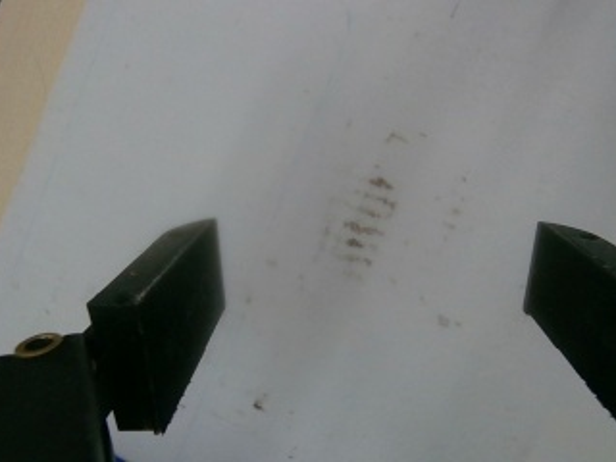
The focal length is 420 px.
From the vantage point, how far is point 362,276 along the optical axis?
0.288 m

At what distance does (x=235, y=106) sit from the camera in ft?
1.009

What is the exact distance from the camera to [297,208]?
0.977 feet

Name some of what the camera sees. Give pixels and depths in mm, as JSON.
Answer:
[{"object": "brown smudges", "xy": [366, 216], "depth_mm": 289}, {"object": "white sheet", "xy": [541, 114], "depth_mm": 268}]

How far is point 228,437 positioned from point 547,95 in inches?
12.81

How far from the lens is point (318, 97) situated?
11.67 inches

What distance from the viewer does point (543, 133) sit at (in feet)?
0.879

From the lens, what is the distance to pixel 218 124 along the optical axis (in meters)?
0.310

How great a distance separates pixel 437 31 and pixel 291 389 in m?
0.270

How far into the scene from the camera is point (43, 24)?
34.6cm

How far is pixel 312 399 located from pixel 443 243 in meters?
0.142

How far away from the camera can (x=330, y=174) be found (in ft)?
0.964

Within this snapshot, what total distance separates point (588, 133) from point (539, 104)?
0.036 metres

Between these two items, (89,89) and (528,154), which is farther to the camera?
(89,89)

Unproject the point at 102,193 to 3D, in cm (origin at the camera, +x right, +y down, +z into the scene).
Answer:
(-15.5, -2.8, 32.6)

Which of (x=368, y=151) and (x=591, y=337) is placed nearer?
(x=591, y=337)

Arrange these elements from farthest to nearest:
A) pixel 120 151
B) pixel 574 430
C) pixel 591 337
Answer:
pixel 120 151
pixel 574 430
pixel 591 337

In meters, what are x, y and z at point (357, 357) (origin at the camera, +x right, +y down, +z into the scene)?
(0.034, 0.087, 0.288)
